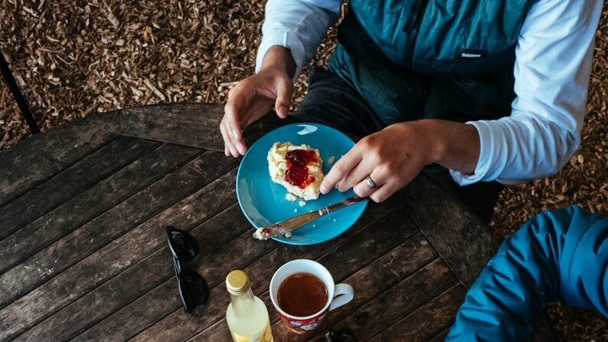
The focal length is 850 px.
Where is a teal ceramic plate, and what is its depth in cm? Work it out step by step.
Pixel: (272, 194)
Endpoints: (256, 142), (338, 234)
Apparent size = √((338 − 256)² + (234 − 142)²) = 123 px
True size ≈ 20.4 cm
Depth = focal length × true size / apparent size = 850 × 20.4 / 123 = 141.0 cm
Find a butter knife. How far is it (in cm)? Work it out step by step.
Pixel: (301, 220)
Endpoints: (253, 237), (363, 198)
Apparent size = √((363 − 253)² + (237 − 198)²) = 117 px
True size ≈ 18.6 cm
Depth = focal length × true size / apparent size = 850 × 18.6 / 117 = 135.1 cm
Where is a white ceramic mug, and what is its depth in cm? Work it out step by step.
Pixel: (325, 277)
Endpoints: (270, 288), (351, 300)
Apparent size = √((351 − 270)² + (300 − 288)²) = 82 px
True size ≈ 12.3 cm
Depth = focal length × true size / apparent size = 850 × 12.3 / 82 = 127.5 cm
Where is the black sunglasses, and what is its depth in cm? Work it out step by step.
Pixel: (186, 275)
Endpoints: (174, 227), (195, 307)
Apparent size = √((195 − 174)² + (307 − 227)²) = 83 px
True size ≈ 13.0 cm
Depth = focal length × true size / apparent size = 850 × 13.0 / 83 = 133.1 cm
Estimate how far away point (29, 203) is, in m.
1.44
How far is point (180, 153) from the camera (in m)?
1.46
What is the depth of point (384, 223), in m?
1.38
